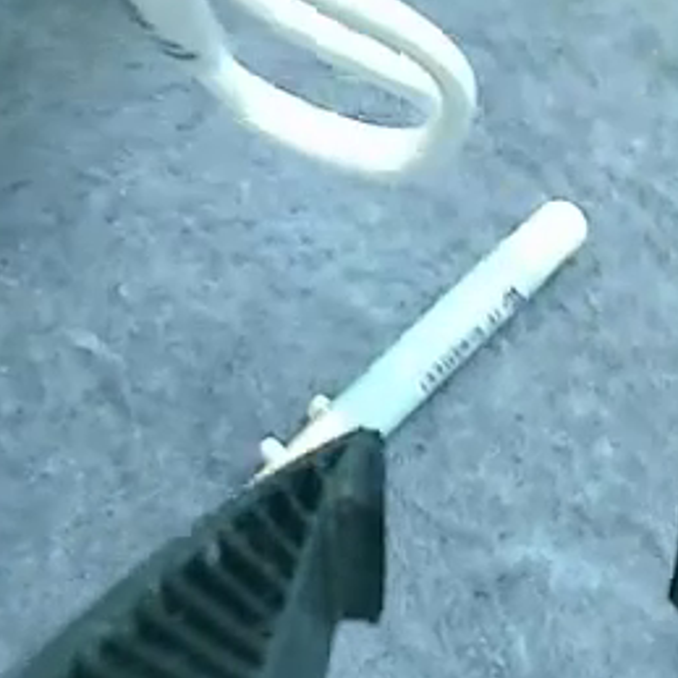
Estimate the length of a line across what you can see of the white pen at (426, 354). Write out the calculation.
Real size: about 1.2 cm
Edges: (405, 330), (446, 378)
Size in pixels = sqrt((446 - 405)^2 + (378 - 330)^2) = 63 px
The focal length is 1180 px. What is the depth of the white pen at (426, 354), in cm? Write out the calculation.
Depth = focal length * real size / size in pixels = 1180 * 1.2 / 63 = 22.5 cm
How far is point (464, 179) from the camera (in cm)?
25.4
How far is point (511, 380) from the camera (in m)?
0.23
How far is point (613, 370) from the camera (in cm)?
22.7
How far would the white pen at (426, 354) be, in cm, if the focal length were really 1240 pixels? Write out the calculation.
Depth = focal length * real size / size in pixels = 1240 * 1.2 / 63 = 23.6 cm
